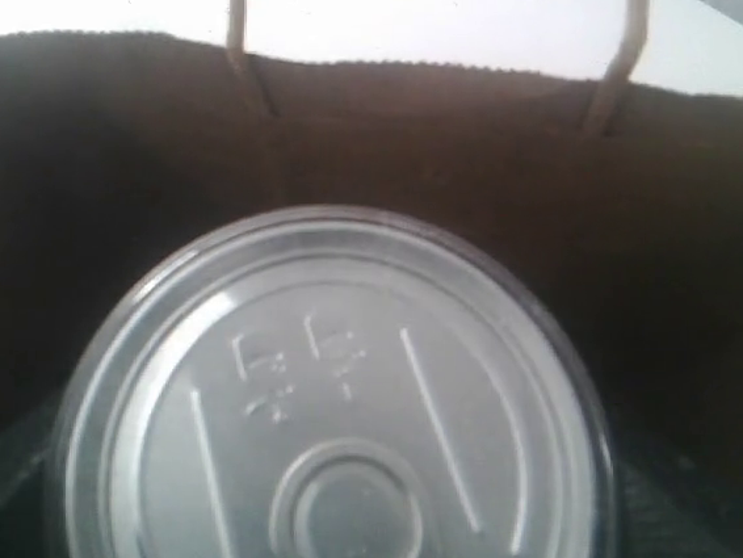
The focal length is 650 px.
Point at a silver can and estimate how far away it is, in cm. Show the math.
Location: (335, 412)
Edge pixels: (64, 394), (596, 394)
Apparent span = 596 - 64 = 532 px
Actual span ~ 6.9 cm
Distance from the camera = focal length * actual span / apparent span = 650 * 6.9 / 532 = 8.4 cm
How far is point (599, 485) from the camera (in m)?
0.083
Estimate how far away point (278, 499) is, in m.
0.081
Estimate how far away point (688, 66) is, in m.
0.459
